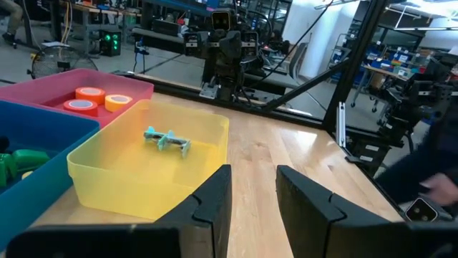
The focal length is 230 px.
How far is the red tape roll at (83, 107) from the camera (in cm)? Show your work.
True size: about 6.5 cm
Opposite edges: (64, 103), (97, 109)
Size in pixels = sqrt((97 - 64)^2 + (109 - 103)^2) = 34 px
Distance = focal length * true size / size in pixels = 230 * 6.5 / 34 = 44.0 cm
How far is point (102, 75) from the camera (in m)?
0.575
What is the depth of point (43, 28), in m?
3.888
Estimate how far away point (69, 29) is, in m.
3.784
